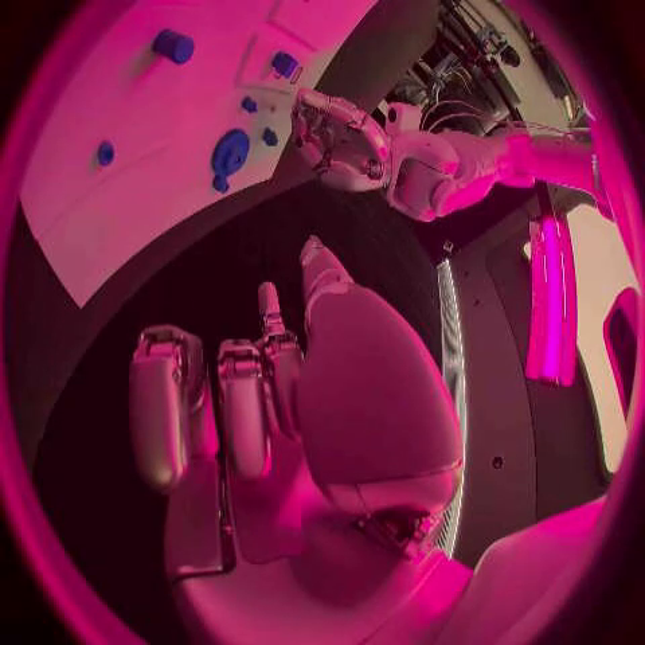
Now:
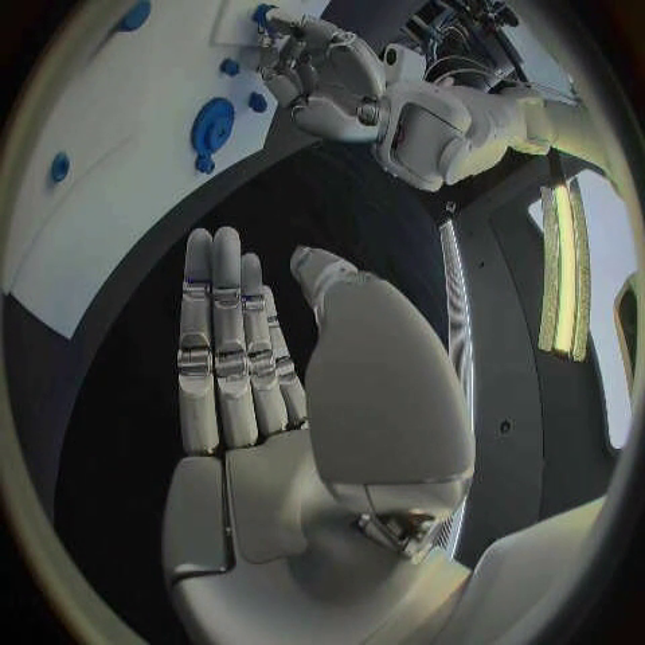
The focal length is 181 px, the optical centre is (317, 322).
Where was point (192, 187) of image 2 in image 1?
[208, 202]
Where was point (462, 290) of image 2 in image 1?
[457, 326]
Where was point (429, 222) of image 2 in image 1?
[427, 261]
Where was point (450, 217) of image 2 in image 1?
[448, 256]
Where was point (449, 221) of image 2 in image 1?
[446, 260]
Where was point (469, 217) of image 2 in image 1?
[465, 257]
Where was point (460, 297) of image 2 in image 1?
[454, 332]
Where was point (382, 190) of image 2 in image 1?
[382, 227]
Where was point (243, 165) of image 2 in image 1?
[253, 190]
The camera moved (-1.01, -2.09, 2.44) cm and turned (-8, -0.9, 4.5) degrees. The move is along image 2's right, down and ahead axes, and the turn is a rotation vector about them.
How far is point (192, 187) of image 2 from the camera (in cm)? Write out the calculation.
In image 1: (208, 202)
Lens distortion: too large to triangulate
Depth ~ 18.9 cm
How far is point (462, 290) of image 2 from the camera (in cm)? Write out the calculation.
In image 1: (457, 326)
Lens distortion: too large to triangulate
Depth ~ 143.3 cm
